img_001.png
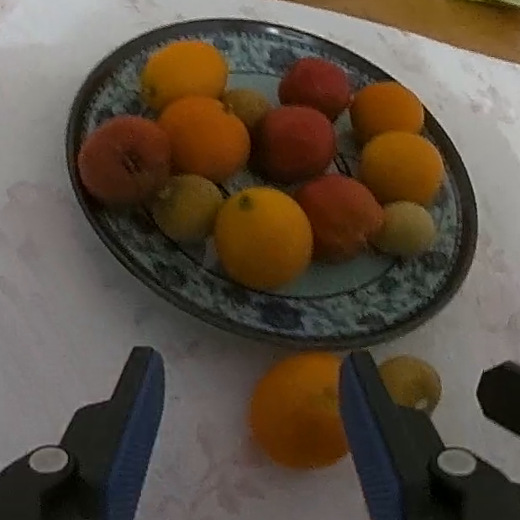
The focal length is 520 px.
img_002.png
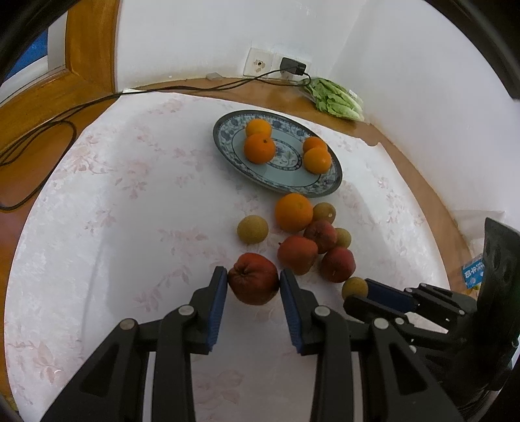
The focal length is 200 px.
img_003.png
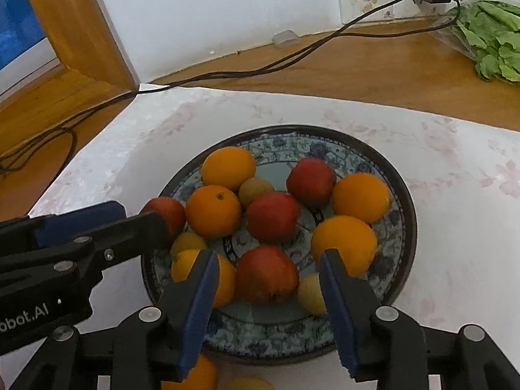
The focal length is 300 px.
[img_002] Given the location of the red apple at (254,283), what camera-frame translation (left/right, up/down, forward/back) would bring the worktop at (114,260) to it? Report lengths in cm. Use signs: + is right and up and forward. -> +10.7, -0.5, -1.7
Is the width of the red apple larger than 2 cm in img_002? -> yep
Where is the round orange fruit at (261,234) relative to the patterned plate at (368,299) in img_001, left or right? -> left
